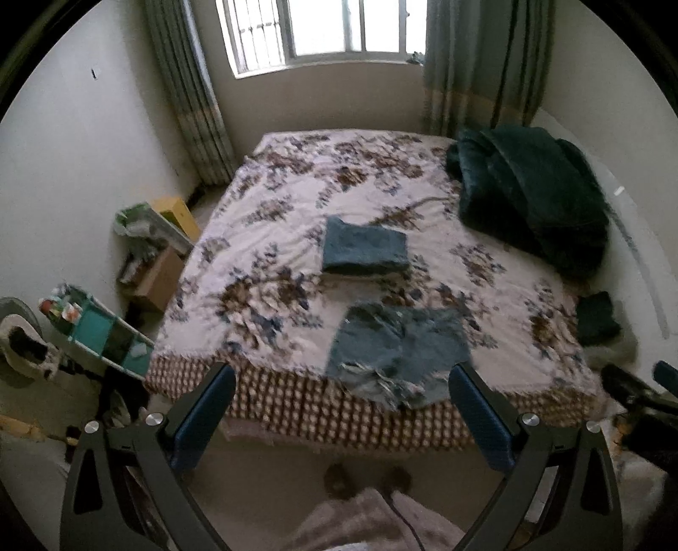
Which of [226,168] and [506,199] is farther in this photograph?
[226,168]

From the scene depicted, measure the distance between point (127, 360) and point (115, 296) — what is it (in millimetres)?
497

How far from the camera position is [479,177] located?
1.003 metres

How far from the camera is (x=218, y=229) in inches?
45.60

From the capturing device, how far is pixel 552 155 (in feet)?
2.873

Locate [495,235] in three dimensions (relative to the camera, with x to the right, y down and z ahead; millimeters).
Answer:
(674, -232, 1041)

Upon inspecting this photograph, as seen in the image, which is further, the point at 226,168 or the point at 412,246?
the point at 226,168

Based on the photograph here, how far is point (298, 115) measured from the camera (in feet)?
5.638

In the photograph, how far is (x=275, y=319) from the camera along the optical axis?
874 mm

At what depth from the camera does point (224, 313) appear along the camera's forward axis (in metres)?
0.902

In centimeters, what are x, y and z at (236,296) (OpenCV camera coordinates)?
(-38.4, 2.8, 93.4)

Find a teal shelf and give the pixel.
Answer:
[102,335]

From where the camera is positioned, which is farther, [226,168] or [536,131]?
[226,168]

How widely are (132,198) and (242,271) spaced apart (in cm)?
115.1

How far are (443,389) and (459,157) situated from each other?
1123mm

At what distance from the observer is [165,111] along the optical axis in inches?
54.26

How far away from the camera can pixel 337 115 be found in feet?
5.657

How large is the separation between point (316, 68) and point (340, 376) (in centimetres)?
190.8
